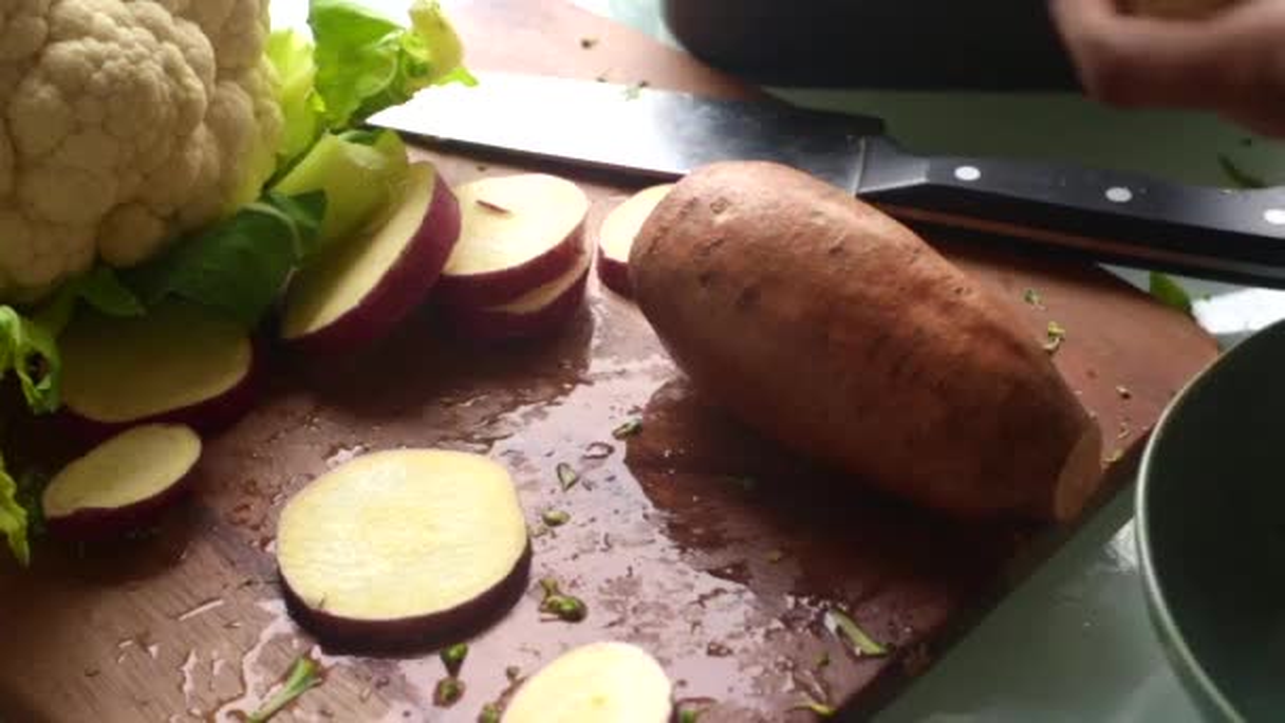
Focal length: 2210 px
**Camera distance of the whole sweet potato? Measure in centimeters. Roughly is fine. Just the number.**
57

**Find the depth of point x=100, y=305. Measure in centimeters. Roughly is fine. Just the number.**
61

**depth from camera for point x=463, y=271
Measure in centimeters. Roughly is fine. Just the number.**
64

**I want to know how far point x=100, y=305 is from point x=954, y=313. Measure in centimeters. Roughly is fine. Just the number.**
23

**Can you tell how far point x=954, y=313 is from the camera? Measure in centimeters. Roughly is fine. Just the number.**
57

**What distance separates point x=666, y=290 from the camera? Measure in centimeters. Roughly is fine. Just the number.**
60

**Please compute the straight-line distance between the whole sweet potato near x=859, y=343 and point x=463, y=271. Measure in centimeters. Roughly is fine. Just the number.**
13

